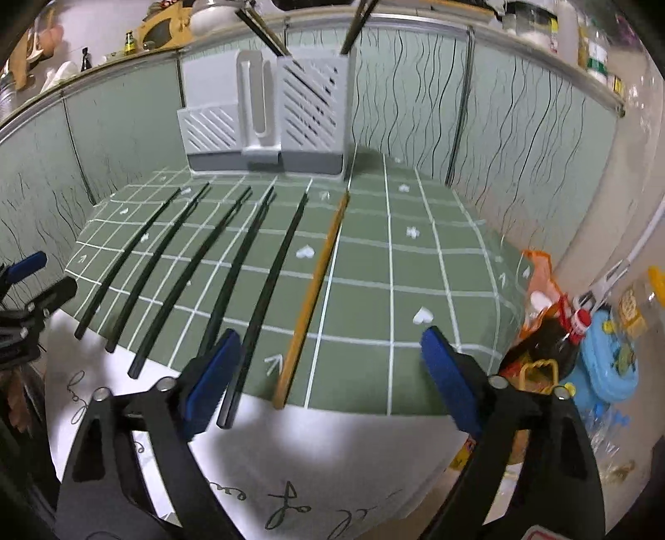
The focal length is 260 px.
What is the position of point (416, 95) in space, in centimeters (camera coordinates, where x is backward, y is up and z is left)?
(-46.4, 38.8, -19.7)

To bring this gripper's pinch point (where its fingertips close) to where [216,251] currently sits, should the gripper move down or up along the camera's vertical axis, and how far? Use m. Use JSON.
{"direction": "up", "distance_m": 0.050}

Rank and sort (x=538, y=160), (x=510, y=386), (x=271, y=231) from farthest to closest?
(x=538, y=160) > (x=271, y=231) > (x=510, y=386)

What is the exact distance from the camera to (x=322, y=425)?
0.404 feet

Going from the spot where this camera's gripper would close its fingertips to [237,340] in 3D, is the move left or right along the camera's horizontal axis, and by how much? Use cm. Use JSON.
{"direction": "left", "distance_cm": 4.4}

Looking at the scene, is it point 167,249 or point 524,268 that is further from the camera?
point 524,268

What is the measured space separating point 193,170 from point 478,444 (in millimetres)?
427

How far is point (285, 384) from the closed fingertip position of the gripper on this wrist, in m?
0.047

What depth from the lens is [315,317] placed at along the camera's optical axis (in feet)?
0.576

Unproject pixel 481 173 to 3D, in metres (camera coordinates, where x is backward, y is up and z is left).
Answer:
(-0.508, 0.222, -0.364)

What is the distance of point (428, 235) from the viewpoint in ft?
0.797

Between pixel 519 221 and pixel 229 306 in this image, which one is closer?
pixel 229 306

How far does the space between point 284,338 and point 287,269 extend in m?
0.061

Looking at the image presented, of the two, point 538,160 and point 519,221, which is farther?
point 519,221

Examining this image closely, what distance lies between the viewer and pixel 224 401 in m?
0.129

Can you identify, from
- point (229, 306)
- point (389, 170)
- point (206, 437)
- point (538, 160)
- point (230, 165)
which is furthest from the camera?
point (538, 160)

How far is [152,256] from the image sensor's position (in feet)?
0.693

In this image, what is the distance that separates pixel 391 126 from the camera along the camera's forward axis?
0.541m

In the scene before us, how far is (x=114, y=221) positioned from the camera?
26.3cm

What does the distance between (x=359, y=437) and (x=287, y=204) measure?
23.5 centimetres

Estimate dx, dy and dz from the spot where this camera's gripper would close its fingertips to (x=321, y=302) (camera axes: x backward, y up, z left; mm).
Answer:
(-55, 10, 7)

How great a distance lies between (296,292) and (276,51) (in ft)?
0.854

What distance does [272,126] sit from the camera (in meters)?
0.279

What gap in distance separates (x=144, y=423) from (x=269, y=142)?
1.057 feet

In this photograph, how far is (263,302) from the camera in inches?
7.09

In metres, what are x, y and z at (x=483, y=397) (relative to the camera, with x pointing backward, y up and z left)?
(-0.065, -0.044, -0.051)

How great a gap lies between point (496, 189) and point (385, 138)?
0.308 m
